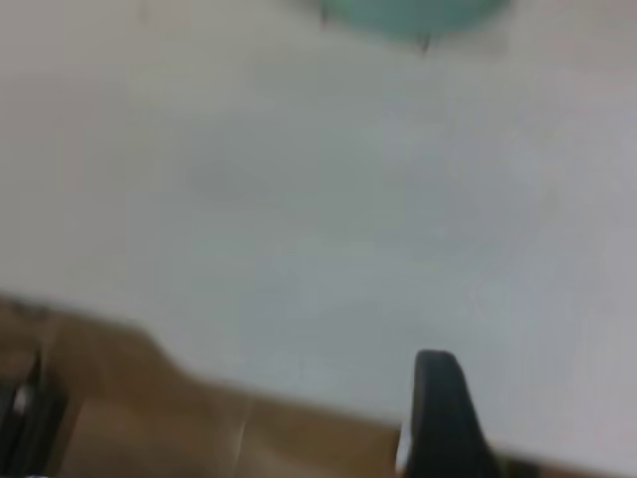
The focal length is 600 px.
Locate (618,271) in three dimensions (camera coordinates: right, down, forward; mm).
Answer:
(216, 19, 433)

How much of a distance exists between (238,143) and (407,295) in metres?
0.17

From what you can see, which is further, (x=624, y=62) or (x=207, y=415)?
(x=624, y=62)

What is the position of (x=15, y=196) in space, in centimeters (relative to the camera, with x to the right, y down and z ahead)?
(-22.0, -3.5, 45.2)

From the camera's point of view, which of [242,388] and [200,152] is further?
[200,152]

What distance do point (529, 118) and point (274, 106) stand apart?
0.20 meters

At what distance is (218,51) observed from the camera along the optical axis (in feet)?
1.61

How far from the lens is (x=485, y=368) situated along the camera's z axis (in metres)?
0.41

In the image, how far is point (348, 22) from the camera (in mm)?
498

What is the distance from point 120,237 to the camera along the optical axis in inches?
17.37

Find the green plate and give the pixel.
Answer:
(413, 13)

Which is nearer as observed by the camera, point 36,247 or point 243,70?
point 36,247

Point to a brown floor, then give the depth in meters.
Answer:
(119,407), 0.402 meters

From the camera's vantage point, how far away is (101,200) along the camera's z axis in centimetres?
45.1

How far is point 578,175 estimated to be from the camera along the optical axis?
457 mm

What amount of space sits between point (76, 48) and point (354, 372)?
338 mm

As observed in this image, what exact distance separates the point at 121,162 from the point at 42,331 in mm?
135

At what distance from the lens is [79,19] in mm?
500

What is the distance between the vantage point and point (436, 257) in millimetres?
436
